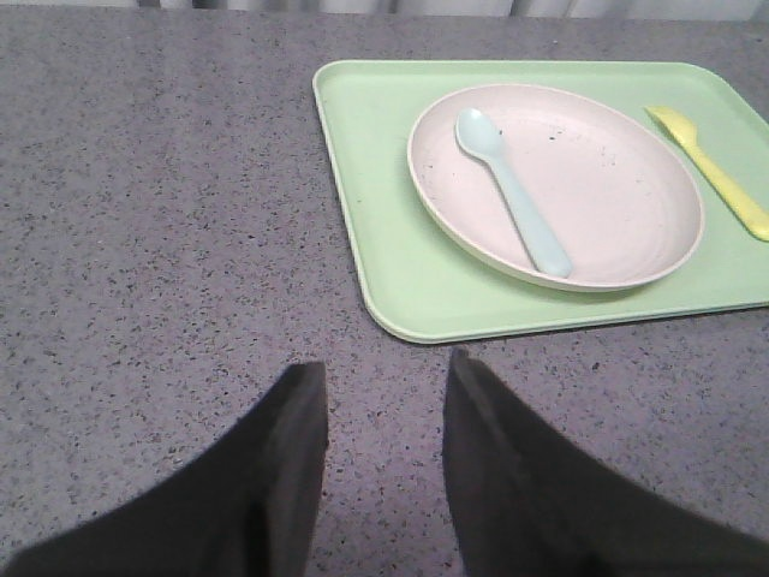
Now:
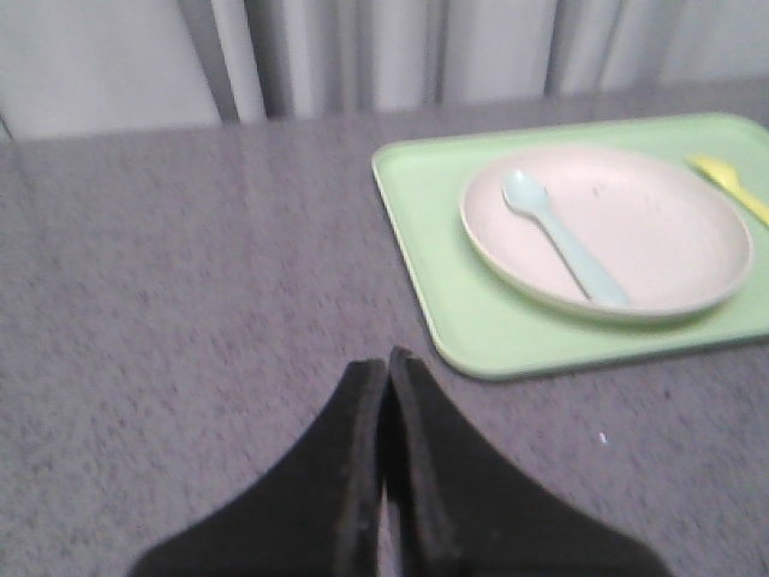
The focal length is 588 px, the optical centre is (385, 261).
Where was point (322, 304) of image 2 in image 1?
[242, 244]
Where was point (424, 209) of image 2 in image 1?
[367, 140]
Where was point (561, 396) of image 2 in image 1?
[492, 366]
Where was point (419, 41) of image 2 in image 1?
out of view
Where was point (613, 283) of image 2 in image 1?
[558, 245]
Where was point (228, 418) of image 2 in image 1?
[123, 375]
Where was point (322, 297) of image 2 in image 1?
[243, 235]
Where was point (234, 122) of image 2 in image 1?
[153, 6]
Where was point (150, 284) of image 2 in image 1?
[39, 203]
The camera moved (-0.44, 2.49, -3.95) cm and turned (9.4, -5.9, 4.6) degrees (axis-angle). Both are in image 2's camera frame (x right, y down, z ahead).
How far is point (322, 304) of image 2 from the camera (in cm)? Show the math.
Match in image 1: (242, 244)
Lens distortion: small
Without the rotation = (242, 244) rotated by (-9.4, 5.9, -4.6) degrees = (307, 349)
Parallax in y = 349 - 304 = 45 px
Pixels from centre = 349 - 261 = 88 px
Depth = (focal length * move down - pixels from centre * move ahead) / parallax = (588 * 2.49 - 88 * (-3.95)) / 45 = (1464.12 - (-347.6)) / 45 = 1811.72 / 45 = 40.3 cm
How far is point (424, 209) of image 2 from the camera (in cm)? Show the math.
Match in image 1: (367, 140)
Lens distortion: small
Without the rotation = (367, 140) rotated by (-9.4, 5.9, -4.6) degrees = (422, 237)
Parallax in y = 237 - 209 = 28 px
Pixels from centre = 237 - 261 = -24 px
Depth = (focal length * move down - pixels from centre * move ahead) / parallax = (588 * 2.49 - (-24) * (-3.95)) / 28 = (1464.12 - 94.8) / 28 = 1369.32 / 28 = 48.9 cm
